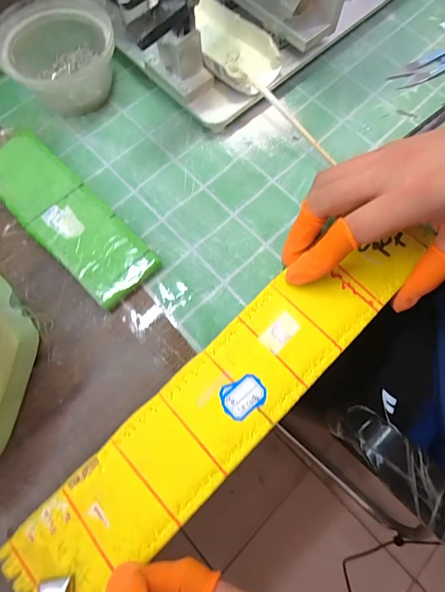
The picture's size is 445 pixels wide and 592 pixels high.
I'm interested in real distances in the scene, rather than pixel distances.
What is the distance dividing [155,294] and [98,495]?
5.30 inches

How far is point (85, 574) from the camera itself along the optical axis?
206mm

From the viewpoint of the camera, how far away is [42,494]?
0.237 metres

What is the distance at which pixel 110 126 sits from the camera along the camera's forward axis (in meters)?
0.312

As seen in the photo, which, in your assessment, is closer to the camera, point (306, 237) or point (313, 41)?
point (306, 237)

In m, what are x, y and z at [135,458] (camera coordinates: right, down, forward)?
(-0.054, 0.100, 0.222)

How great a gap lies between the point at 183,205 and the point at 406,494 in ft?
0.952

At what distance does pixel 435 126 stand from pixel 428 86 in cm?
4.7

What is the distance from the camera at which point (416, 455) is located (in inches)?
10.98

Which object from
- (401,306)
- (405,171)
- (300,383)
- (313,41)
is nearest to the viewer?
(405,171)

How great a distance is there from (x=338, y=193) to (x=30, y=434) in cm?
26.9

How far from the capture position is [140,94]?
320 millimetres

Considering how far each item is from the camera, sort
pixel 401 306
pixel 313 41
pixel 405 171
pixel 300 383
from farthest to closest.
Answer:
1. pixel 313 41
2. pixel 401 306
3. pixel 300 383
4. pixel 405 171

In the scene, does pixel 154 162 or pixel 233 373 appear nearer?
pixel 233 373

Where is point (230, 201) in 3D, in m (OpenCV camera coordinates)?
(0.007, -0.083, 0.292)

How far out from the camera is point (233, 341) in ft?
0.783

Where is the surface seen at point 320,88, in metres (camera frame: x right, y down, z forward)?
(0.096, -0.204, 0.321)

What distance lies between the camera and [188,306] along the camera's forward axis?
0.884 feet

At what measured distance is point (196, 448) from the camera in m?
0.223

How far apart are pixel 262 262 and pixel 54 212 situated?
0.569 ft

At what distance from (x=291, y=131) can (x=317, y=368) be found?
0.214 metres

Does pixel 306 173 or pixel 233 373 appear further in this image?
pixel 306 173

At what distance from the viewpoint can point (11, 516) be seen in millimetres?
234
